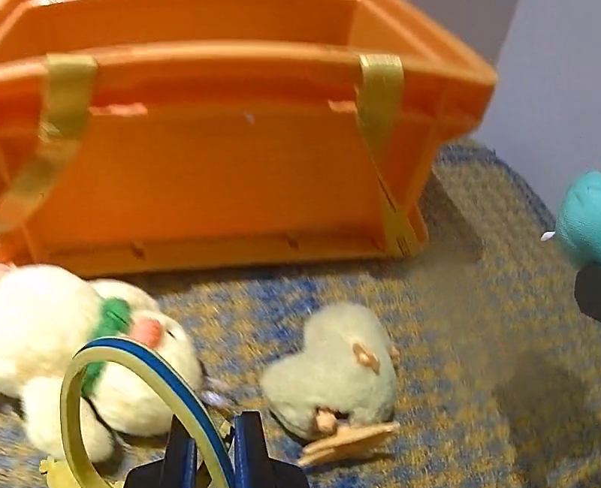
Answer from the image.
Query: Calculate the distance from the point at (450, 438) to the point at (253, 305). Use metres. Roughly is fine.
Result: approximately 0.14m
Query: Calculate the distance from the point at (45, 229) to the point at (60, 352). Use metres. Roughly is fine.
Result: approximately 0.09m
Query: Calculate the distance from the point at (141, 132) to the point at (266, 310). Use metres. Roughly is fine.
Result: approximately 0.13m
Query: Is it more than 0.2m from the camera to the point at (450, 438)? (yes/no)
Result: yes
Query: What's the distance from my viewpoint to the point at (141, 132), in metres? Roughly is fine.
Result: approximately 0.21m
Query: Identify the one closer to the camera: the point at (60, 352) or the point at (266, 310).
Result: the point at (60, 352)
Query: Okay, the point at (45, 229) versus the point at (253, 305): which one's closer to the camera?
Result: the point at (45, 229)
Query: camera to the point at (449, 462) distance pls
Use metres. Roughly is fine.
Result: approximately 0.23m
